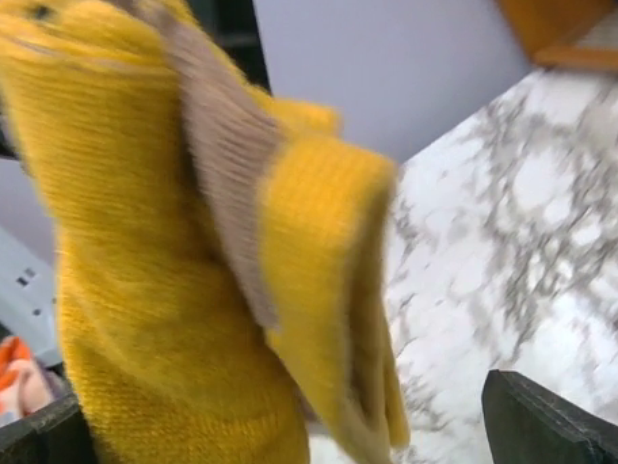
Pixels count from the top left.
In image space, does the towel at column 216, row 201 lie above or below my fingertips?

above

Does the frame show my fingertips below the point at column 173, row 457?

no

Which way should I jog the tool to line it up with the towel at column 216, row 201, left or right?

left

